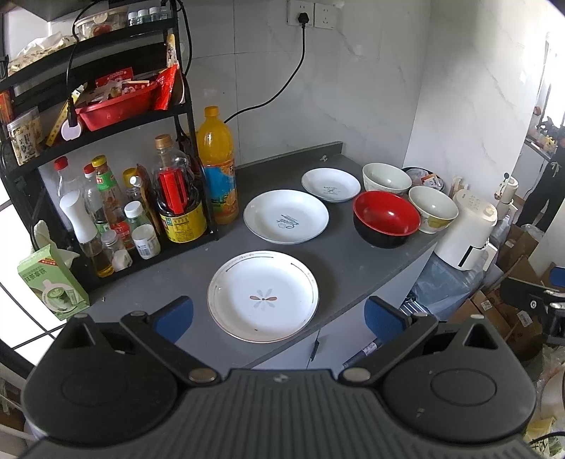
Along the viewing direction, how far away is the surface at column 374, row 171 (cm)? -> around 79.7 cm
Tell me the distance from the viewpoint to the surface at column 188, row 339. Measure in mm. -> around 440 mm
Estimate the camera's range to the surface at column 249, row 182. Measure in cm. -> around 83.0 cm
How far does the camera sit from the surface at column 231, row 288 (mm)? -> around 516 mm
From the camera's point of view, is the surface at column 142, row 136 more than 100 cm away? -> no
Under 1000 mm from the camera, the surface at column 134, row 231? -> yes
